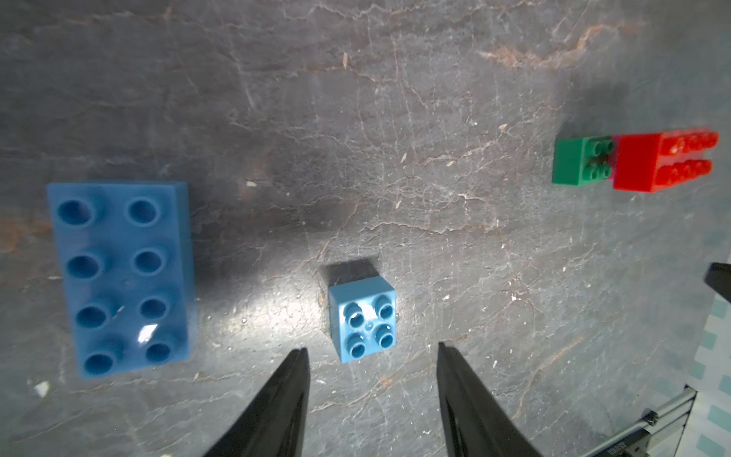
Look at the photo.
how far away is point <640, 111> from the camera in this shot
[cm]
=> It's 23.0 centimeters away.
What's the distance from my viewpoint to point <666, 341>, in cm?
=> 37.4 centimeters or so.
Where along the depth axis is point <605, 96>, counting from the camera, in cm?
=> 20.5 centimeters, roughly.
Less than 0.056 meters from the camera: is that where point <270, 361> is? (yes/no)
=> No
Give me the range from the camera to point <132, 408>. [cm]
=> 11.2 centimeters or so.
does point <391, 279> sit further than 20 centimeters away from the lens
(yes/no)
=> No
